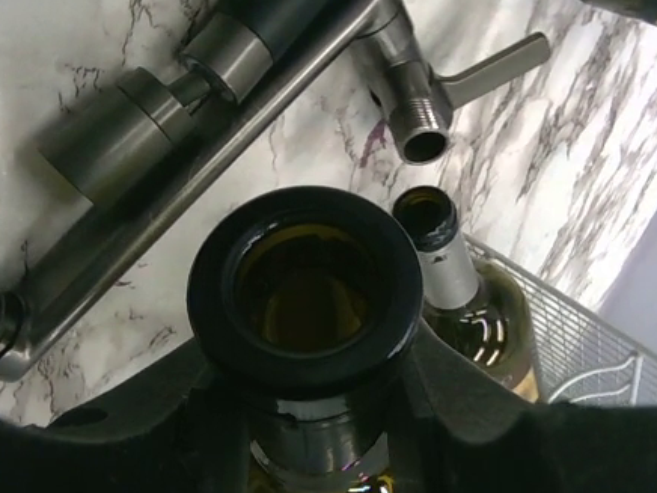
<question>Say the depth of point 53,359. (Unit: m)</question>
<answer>0.233 m</answer>
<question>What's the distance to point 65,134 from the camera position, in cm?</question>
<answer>17.5 cm</answer>
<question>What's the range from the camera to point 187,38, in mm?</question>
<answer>196 mm</answer>
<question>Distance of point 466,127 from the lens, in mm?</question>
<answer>326 mm</answer>
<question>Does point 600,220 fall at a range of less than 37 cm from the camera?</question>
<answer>no</answer>
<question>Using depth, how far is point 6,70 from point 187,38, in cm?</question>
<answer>5.6 cm</answer>
